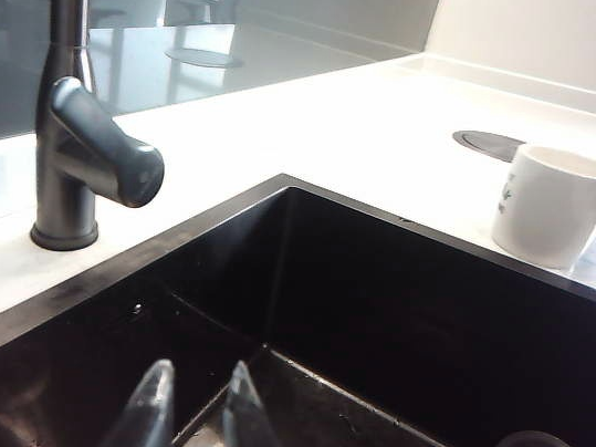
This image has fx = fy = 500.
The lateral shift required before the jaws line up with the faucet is 115 mm left.
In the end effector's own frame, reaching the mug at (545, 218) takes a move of 266 mm right, 164 mm down and 313 mm forward.
